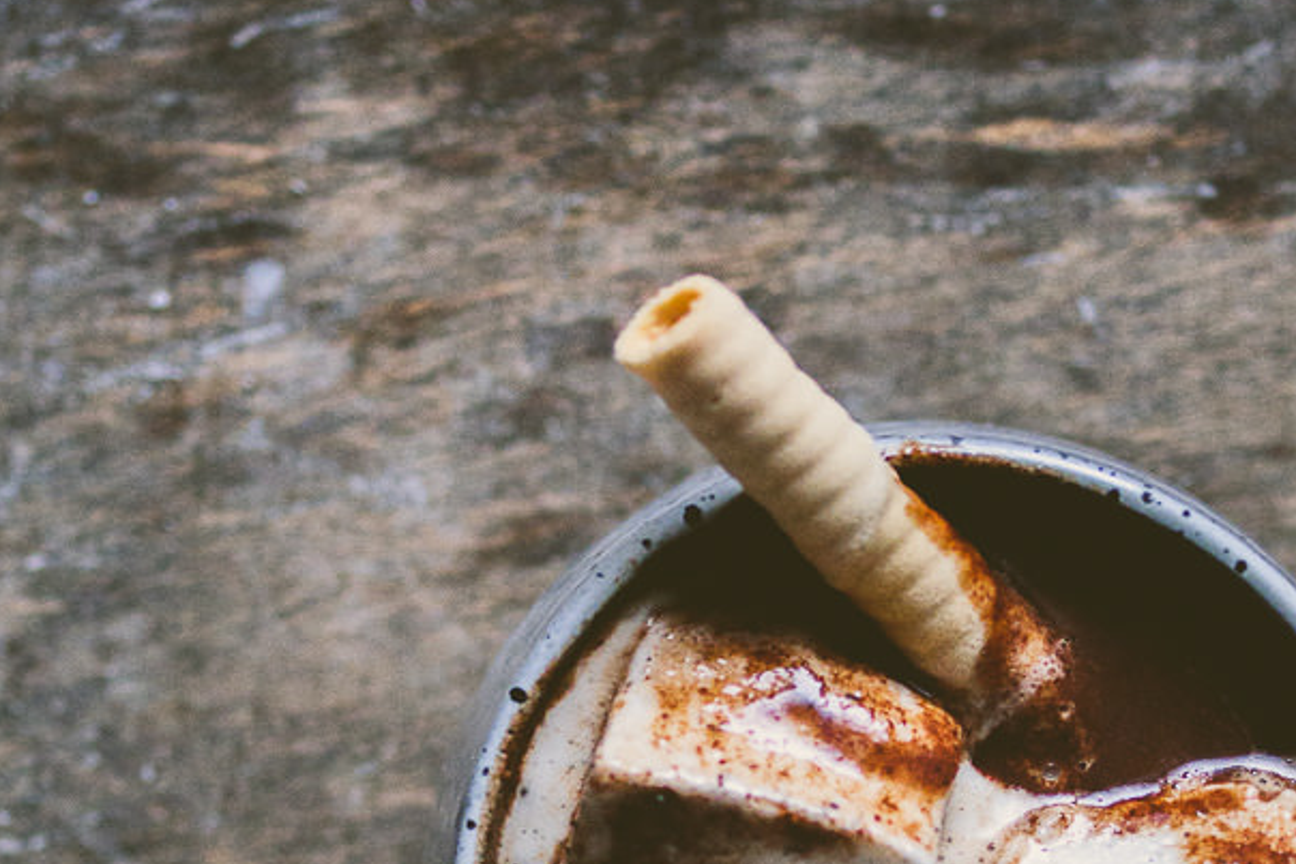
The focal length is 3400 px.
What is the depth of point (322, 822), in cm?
35.2
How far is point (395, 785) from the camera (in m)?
0.351
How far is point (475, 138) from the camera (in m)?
0.353
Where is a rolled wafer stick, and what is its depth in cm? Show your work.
Pixel: (818, 477)
Edges: (655, 294), (990, 682)
Apparent span = sqrt((990 - 655)**2 + (682 - 294)**2) = 513 px
Real span ~ 4.3 cm
Depth = focal length * real span / apparent span = 3400 * 4.3 / 513 = 28.5 cm
